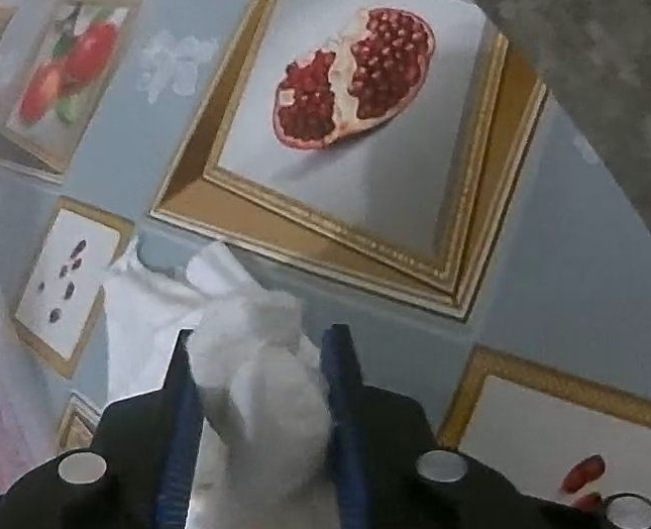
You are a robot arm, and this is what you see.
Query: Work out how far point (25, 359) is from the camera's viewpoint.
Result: 24.4cm
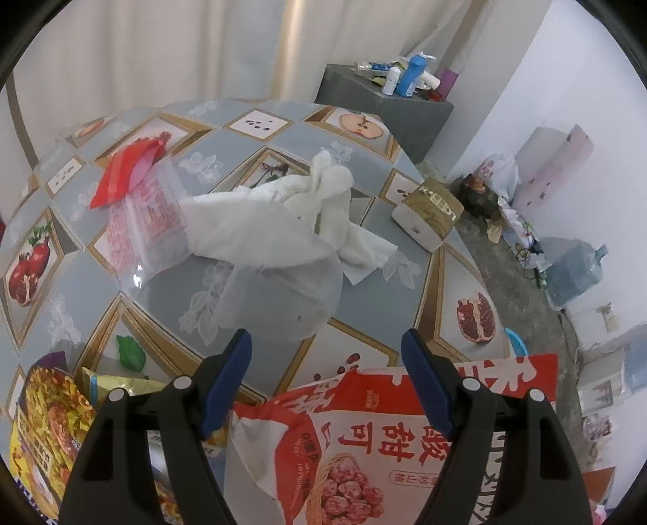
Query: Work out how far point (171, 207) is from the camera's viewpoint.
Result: 17.0cm
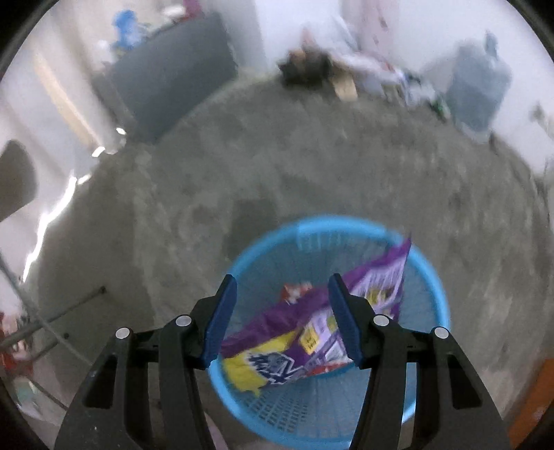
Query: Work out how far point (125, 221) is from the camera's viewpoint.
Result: 54.4cm
